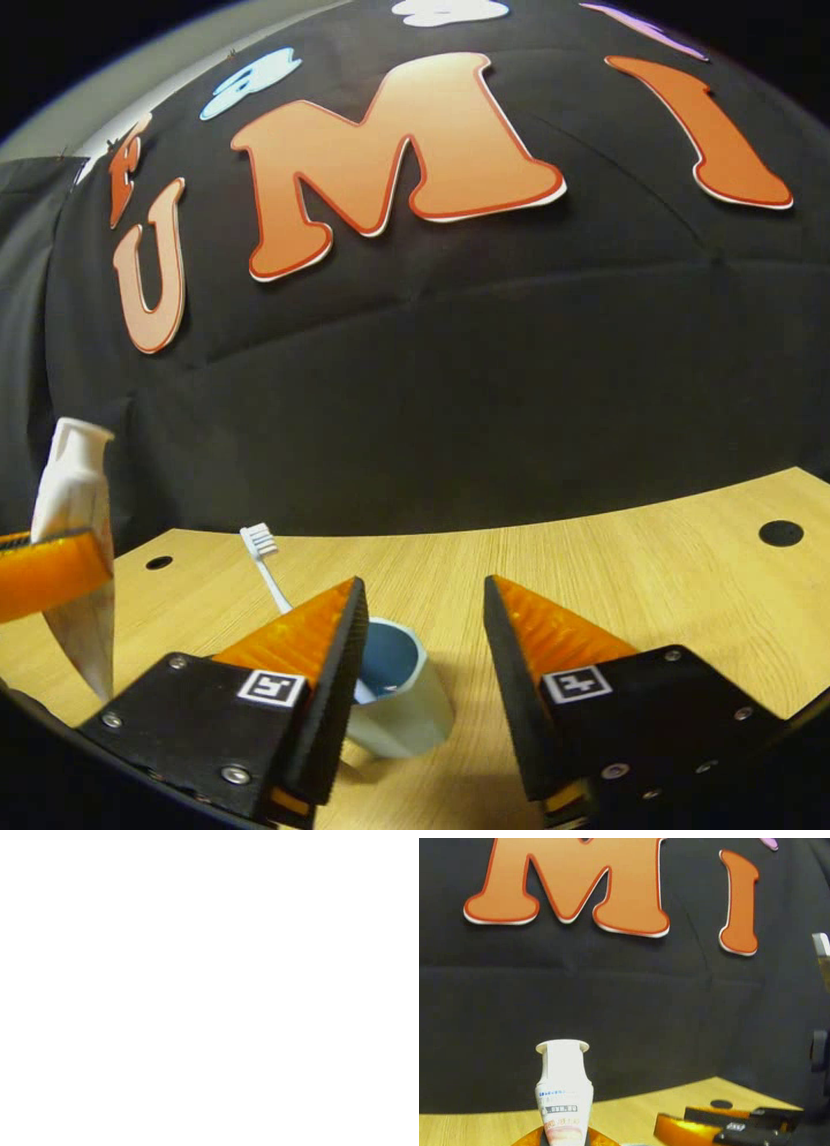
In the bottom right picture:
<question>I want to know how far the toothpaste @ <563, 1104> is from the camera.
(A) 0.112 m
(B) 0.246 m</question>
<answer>A</answer>
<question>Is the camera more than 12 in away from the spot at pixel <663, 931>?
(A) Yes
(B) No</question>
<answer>A</answer>
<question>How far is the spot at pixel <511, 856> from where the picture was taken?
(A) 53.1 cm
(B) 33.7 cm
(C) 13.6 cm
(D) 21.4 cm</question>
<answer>B</answer>
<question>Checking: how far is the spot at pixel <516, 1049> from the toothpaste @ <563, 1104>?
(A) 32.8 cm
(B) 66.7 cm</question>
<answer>A</answer>
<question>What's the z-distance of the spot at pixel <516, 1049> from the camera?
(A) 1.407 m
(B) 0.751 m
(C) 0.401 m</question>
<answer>C</answer>
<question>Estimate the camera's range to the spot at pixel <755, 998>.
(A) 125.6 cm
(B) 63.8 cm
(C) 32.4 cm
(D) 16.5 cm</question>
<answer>B</answer>
